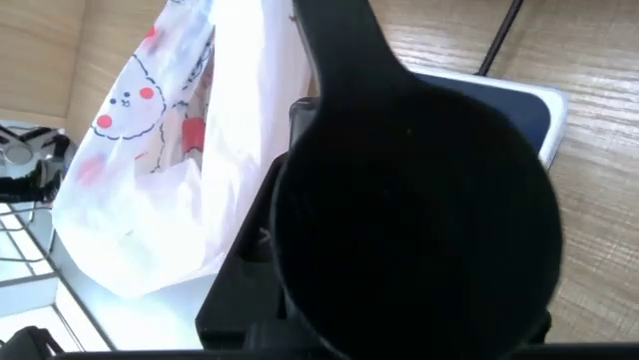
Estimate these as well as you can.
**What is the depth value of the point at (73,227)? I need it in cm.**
25.5 cm

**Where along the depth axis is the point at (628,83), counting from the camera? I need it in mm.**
160 mm

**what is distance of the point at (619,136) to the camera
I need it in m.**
0.160 m

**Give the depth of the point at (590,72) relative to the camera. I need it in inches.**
6.7 in

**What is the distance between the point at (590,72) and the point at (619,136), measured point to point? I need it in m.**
0.036 m

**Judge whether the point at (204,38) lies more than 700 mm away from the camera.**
no

